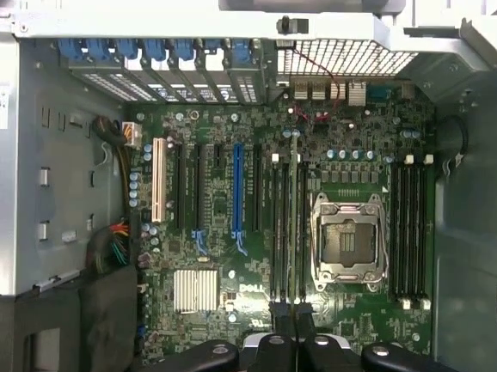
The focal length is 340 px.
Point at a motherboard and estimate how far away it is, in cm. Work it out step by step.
Position in the image: (291, 200)
Edge pixels: (142, 227), (432, 217)
Size in the image = √((432 − 142)² + (227 − 217)²) = 290 px
Actual size ≈ 30.5 cm
Depth = focal length × actual size / size in the image = 340 × 30.5 / 290 = 35.8 cm
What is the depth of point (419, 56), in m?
0.264
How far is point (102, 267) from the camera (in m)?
0.293
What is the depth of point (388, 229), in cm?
35.7
